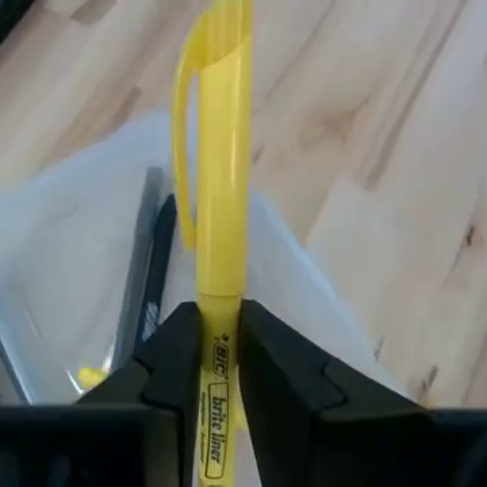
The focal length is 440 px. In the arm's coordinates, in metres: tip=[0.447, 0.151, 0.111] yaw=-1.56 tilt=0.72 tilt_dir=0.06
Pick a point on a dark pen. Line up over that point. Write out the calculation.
Dark pen: pixel (152, 257)
Where the gripper would land: (222, 324)
Offset right in the image ~ -0.028 m
Offset up in the image ~ 0.052 m
Image right, in the arm's axes = (cos(yaw), sin(yaw)) = (cos(-1.56), sin(-1.56)) = (0.011, -1.000)
Image up, in the arm's axes = (-sin(yaw), cos(yaw)) = (1.000, 0.011)
Move = offset right * image right + offset up * image up = -0.028 * (0.011, -1.000) + 0.052 * (1.000, 0.011) = (0.052, 0.029) m
New position = tip + move = (0.447, 0.151) + (0.052, 0.029) = (0.499, 0.180) m
Distance to move = sqrt(0.052**2 + 0.029**2) = 0.060 m
Lined up to begin with (within 0.02 m)? 0.060 >= 0.02, so no
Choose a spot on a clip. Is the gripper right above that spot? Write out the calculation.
Clip: pixel (206, 54)
Where the gripper would land: (222, 324)
Offset right in the image ~ -0.003 m
Offset up in the image ~ 0.042 m
Image right, in the arm's axes = (cos(yaw), sin(yaw)) = (cos(-1.56), sin(-1.56)) = (0.011, -1.000)
Image up, in the arm's axes = (-sin(yaw), cos(yaw)) = (1.000, 0.011)
Move = offset right * image right + offset up * image up = -0.003 * (0.011, -1.000) + 0.042 * (1.000, 0.011) = (0.042, 0.003) m
New position = tip + move = (0.447, 0.151) + (0.042, 0.003) = (0.489, 0.154) m
Distance to move = sqrt(0.042**2 + 0.003**2) = 0.042 m
Lined up (within 0.02 m)? 0.042 >= 0.02, so no
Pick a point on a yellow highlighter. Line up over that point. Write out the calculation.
Yellow highlighter: pixel (219, 163)
Where the gripper would land: (222, 324)
Offset right in the image ~ 0.000 m
Offset up in the image ~ 0.025 m
Image right, in the arm's axes = (cos(yaw), sin(yaw)) = (cos(-1.56), sin(-1.56)) = (0.011, -1.000)
Image up, in the arm's axes = (-sin(yaw), cos(yaw)) = (1.000, 0.011)
Move = offset right * image right + offset up * image up = 0.000 * (0.011, -1.000) + 0.025 * (1.000, 0.011) = (0.025, 0.000) m
New position = tip + move = (0.447, 0.151) + (0.025, 0.000) = (0.472, 0.151) m
Distance to move = sqrt(0.025**2 + 0.000**2) = 0.025 m
Lined up to begin with (within 0.02 m)? 0.025 >= 0.02, so no
